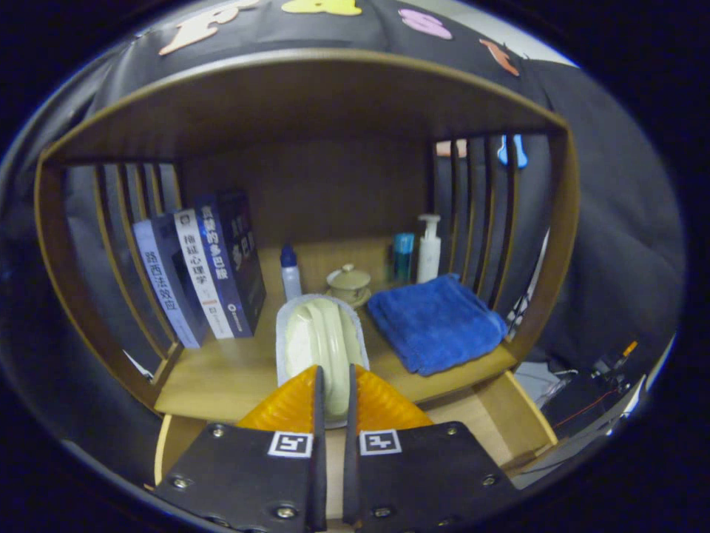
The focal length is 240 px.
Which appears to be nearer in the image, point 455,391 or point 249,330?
point 455,391

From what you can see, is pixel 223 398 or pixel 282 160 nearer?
pixel 223 398

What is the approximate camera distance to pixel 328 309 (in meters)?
0.178

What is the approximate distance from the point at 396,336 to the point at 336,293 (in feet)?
0.535

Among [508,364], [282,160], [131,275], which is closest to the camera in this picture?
[131,275]

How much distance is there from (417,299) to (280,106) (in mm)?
362

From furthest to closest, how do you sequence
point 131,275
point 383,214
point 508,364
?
point 383,214 > point 508,364 > point 131,275

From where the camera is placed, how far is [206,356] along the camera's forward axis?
11.89 inches

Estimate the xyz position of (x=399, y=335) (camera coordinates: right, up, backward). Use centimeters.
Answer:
(6.2, -10.7, -31.4)

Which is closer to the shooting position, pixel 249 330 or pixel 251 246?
pixel 249 330

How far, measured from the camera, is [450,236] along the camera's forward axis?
473 mm

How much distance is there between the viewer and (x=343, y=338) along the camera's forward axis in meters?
0.157

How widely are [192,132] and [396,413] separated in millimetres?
395

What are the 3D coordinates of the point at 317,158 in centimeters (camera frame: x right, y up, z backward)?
(-6.9, 24.4, -43.0)

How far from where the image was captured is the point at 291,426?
6.9cm

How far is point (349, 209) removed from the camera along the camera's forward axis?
48.7cm

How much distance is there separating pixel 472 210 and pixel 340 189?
25.9cm

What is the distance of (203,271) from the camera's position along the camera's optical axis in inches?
11.73

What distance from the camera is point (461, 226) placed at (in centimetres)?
44.1

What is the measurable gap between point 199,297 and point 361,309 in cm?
28.2

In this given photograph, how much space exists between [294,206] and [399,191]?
0.226 m

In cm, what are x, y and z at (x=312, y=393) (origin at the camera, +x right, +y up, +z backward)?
(-2.0, -7.1, -10.2)

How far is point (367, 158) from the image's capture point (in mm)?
454
